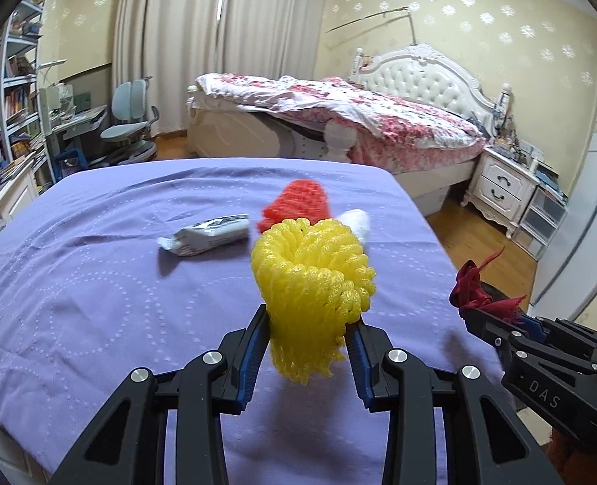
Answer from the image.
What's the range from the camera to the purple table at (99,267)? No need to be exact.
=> Approximately 0.20 metres
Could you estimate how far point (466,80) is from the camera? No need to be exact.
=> Approximately 1.56 metres
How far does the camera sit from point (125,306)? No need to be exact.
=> Approximately 0.18 metres
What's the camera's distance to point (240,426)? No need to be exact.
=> Approximately 0.12 metres
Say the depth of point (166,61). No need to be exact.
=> Approximately 1.79 metres
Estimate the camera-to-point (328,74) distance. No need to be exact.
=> Approximately 2.92 metres
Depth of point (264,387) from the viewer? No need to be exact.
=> Approximately 0.14 metres
